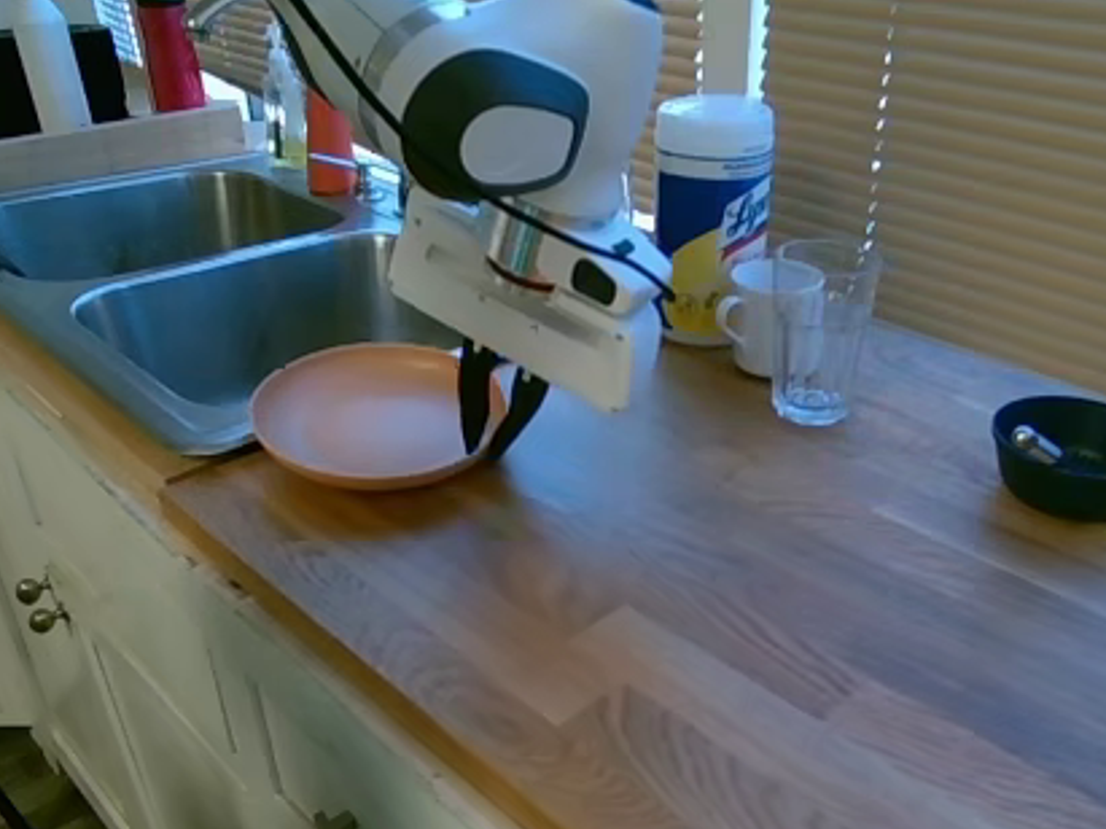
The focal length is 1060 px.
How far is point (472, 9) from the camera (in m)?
0.554
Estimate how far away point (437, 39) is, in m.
0.536
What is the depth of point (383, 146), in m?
0.572
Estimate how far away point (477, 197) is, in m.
0.578
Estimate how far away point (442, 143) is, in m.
0.544
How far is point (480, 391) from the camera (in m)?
0.760
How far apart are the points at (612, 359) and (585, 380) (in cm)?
2.8
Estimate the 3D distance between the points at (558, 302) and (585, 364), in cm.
4.4
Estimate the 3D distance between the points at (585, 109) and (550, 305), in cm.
14.8
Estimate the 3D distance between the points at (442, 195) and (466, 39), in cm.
8.0
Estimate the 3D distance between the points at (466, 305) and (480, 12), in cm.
21.2
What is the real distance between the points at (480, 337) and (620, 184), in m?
0.149
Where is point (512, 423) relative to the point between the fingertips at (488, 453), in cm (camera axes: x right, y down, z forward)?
2.2, -2.0, -3.8
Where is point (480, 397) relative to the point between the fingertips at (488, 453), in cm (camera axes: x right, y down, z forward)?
-0.1, -3.9, -3.5
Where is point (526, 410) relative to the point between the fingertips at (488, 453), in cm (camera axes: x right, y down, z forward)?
3.3, -2.8, -4.9
